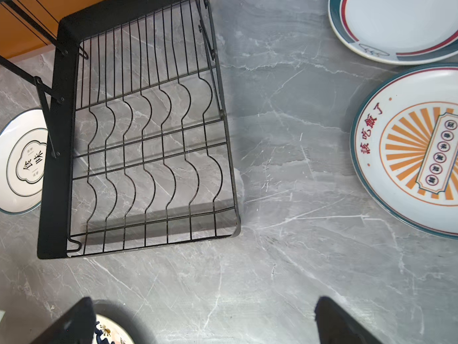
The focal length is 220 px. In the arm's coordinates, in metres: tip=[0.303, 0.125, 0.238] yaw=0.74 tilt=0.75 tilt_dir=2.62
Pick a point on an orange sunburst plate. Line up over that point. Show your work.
Orange sunburst plate: at (444, 153)
Spot straight below the gripper: (251, 264)
Offset right in the picture ≈ 0.240 m
Offset up in the picture ≈ 0.128 m
Picture right, in the arm's axes = (cos(yaw), sin(yaw)) = (cos(0.74), sin(0.74)) = (0.738, 0.674)
Picture up, in the arm's axes = (-sin(yaw), cos(yaw)) = (-0.674, 0.738)
Move = offset right × picture right + offset up × picture up = 0.240 × (0.738, 0.674) + 0.128 × (-0.674, 0.738) = (0.091, 0.256) m
New position = tip + move = (0.303, 0.125) + (0.091, 0.256) = (0.394, 0.381) m
Distance to move = √(0.091² + 0.256²) = 0.272 m
Lined up before the move (within 0.02 m)? 0.272 ≥ 0.02, so no
